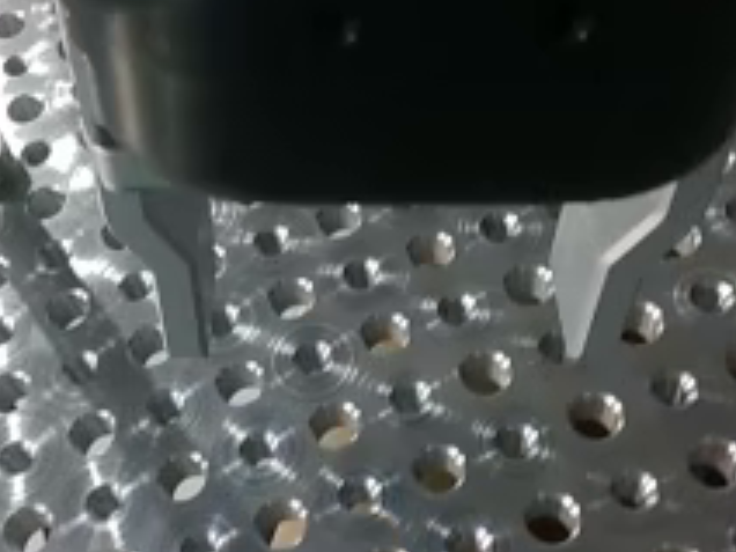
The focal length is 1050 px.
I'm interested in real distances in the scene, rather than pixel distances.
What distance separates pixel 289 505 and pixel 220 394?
26 millimetres

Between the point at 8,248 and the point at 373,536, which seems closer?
the point at 373,536

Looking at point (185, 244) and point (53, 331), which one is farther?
point (53, 331)

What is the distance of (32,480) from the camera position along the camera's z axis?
18.7 centimetres

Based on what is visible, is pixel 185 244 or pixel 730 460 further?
pixel 730 460

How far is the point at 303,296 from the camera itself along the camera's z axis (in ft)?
0.66

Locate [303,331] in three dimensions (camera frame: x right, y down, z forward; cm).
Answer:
(-1.2, 1.0, 19.8)

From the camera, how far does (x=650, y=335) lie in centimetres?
19.4

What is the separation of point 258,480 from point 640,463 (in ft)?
0.21

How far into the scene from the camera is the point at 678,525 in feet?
0.56

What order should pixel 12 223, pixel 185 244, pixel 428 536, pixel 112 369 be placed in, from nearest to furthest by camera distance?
pixel 185 244 < pixel 428 536 < pixel 112 369 < pixel 12 223

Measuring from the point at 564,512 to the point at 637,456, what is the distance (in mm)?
15

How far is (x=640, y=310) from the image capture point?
0.19 m

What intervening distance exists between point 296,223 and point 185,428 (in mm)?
48

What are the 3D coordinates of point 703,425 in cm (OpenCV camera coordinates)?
(5.6, 2.5, 18.0)

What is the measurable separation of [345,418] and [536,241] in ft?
0.17

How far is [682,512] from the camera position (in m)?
0.17

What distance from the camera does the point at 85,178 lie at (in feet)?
0.73

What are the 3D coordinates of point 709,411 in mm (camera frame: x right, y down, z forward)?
(58, 23, 182)

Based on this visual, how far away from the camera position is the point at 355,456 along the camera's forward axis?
0.18 m

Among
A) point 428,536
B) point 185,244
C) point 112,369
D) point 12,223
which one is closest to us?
point 185,244

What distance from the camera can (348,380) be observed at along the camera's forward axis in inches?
7.53
